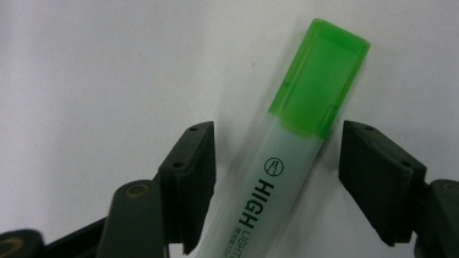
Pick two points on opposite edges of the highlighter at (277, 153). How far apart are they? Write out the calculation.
Real size ≈ 2.1 cm
Edge pixels: (260, 145), (309, 169)
Size in pixels = √((309 - 260)² + (169 - 145)²) = 55 px
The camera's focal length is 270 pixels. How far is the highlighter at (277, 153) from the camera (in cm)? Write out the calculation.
Depth = focal length × real size / size in pixels = 270 × 2.1 / 55 = 10.3 cm
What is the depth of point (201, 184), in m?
0.075
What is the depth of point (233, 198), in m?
0.105
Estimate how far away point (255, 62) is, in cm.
11.2
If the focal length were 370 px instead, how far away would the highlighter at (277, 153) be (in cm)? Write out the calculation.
Depth = focal length × real size / size in pixels = 370 × 2.1 / 55 = 14.1 cm
